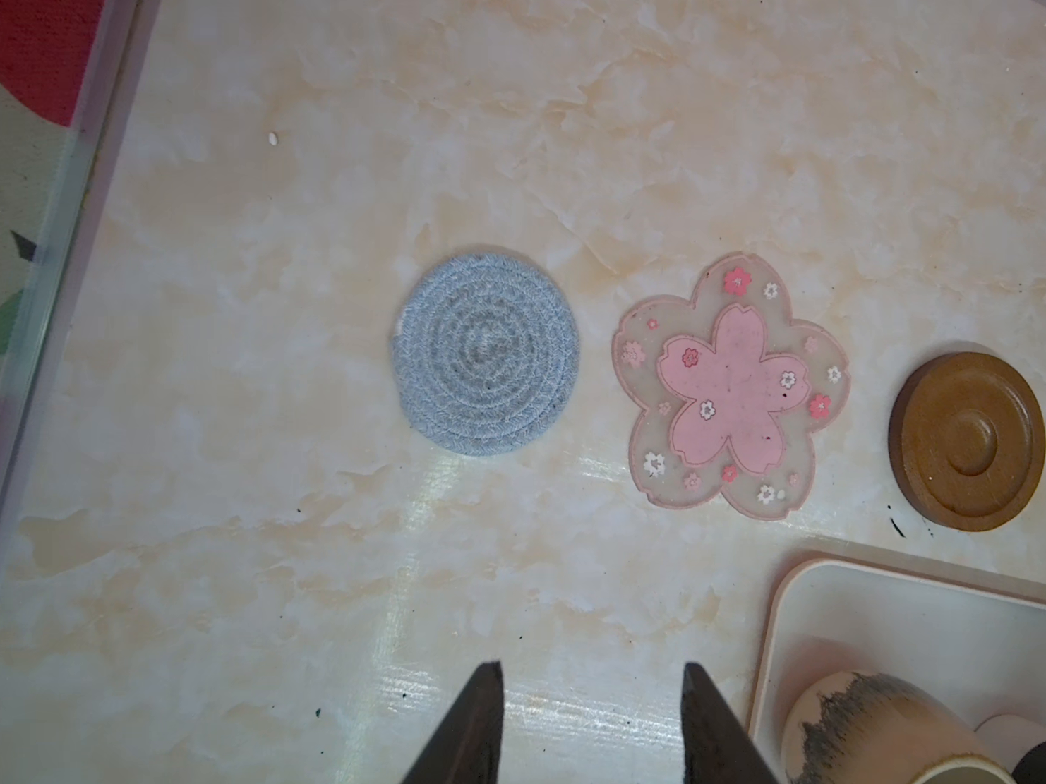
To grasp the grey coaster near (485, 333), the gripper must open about 10.3 cm.
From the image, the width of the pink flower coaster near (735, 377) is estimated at 13.8 cm.
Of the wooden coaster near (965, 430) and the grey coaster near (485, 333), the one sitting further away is the wooden coaster.
